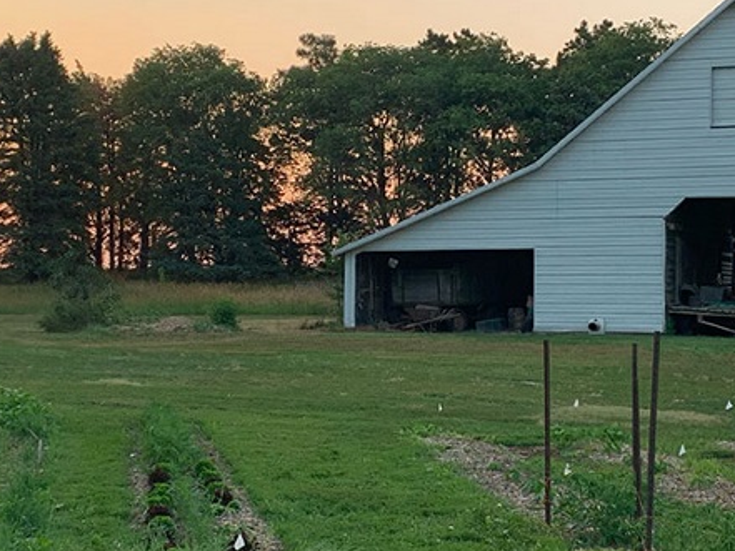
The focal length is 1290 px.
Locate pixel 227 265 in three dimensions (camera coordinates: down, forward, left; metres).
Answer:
(-0.50, 64.50, 7.03)

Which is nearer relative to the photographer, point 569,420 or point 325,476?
point 325,476

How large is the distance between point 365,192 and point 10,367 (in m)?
43.0

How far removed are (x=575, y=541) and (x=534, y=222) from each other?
2432 cm

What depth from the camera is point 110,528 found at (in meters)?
8.45

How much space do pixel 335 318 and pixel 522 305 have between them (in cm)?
615

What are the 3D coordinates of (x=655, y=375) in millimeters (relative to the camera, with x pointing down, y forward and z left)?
(605, 7775, -1745)

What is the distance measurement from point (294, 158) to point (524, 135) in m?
14.8

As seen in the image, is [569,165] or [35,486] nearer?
[35,486]

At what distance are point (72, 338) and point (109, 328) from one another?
3.06 meters

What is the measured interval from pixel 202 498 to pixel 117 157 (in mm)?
63453

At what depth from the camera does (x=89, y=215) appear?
6970 centimetres

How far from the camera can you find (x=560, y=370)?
21242mm

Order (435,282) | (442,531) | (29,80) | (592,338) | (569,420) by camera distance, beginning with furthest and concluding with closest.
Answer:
(29,80) > (435,282) > (592,338) > (569,420) > (442,531)

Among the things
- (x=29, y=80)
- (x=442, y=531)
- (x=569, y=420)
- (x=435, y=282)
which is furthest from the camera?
(x=29, y=80)

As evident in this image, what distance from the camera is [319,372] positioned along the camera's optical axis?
68.0 ft

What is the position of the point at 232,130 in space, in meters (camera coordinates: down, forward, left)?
(-7.49, 66.43, 6.97)

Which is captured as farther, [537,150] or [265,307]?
[537,150]

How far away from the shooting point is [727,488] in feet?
33.3

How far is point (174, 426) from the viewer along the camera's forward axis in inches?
497

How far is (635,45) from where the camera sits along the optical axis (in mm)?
56415

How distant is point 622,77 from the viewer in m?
56.1

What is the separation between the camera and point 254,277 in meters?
64.6
